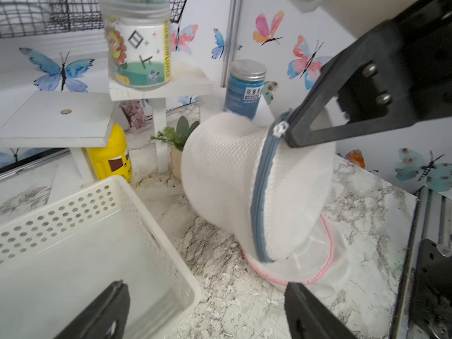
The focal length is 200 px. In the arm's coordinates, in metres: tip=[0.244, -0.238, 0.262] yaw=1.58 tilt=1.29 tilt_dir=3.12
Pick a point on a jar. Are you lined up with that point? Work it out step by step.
Jar: pixel (136, 16)
Spot straight below the gripper: below the picture
Gap right in the picture: about -0.084 m
Gap up in the picture: about 0.243 m
Picture right, in the arm's axes = (cos(yaw), sin(yaw)) = (cos(1.58), sin(1.58)) = (-0.009, 1.000)
Picture up, in the arm's axes = (-sin(yaw), cos(yaw)) = (-1.000, -0.009)
Move = gap right * picture right + gap up * picture up = -0.084 * (-0.009, 1.000) + 0.243 * (-1.000, -0.009) = (-0.242, -0.086) m
Goal = tip + move = (0.244, -0.238) + (-0.242, -0.086) = (0.002, -0.324) m
Length of the move = sqrt((-0.242)^2 + (-0.086)^2) = 0.257 m
Lined up (within 0.02 m)? 0.257 >= 0.02, so no
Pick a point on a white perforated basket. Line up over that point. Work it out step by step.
White perforated basket: pixel (7, 286)
Spot straight below the gripper: below the picture
Gap right in the picture: about -0.279 m
Gap up in the picture: about 0.082 m
Picture right, in the arm's axes = (cos(yaw), sin(yaw)) = (cos(1.58), sin(1.58)) = (-0.009, 1.000)
Picture up, in the arm's axes = (-sin(yaw), cos(yaw)) = (-1.000, -0.009)
Move = gap right * picture right + gap up * picture up = -0.279 * (-0.009, 1.000) + 0.082 * (-1.000, -0.009) = (-0.079, -0.280) m
Goal = tip + move = (0.244, -0.238) + (-0.079, -0.280) = (0.165, -0.518) m
Length of the move = sqrt((-0.079)^2 + (-0.280)^2) = 0.291 m
Lined up before moving (within 0.02 m)? 0.291 >= 0.02, so no
